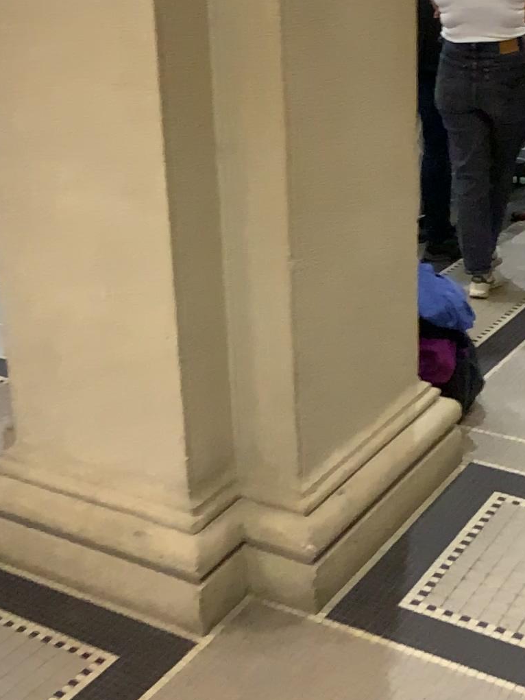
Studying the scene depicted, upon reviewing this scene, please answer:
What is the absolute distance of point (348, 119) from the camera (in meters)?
2.50

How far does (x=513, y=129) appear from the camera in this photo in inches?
169

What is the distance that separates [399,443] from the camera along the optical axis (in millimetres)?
2887

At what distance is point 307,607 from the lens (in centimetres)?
252

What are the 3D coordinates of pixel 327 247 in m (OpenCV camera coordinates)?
(0.15, -0.23, 2.51)

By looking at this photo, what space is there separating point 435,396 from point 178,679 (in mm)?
1182

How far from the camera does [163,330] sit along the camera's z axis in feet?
7.75

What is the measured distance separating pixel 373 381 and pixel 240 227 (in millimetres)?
653

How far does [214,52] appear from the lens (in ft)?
7.52

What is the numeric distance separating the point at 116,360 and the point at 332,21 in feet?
2.95

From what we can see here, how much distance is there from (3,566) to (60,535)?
197 mm

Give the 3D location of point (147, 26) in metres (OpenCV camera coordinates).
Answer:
(-0.23, -0.64, 2.12)

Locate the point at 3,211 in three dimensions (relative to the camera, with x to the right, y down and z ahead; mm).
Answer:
(-600, -320, 2531)

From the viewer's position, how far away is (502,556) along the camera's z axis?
2.69 meters

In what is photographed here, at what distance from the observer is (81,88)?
228 cm

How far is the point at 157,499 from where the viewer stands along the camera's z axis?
99.5 inches
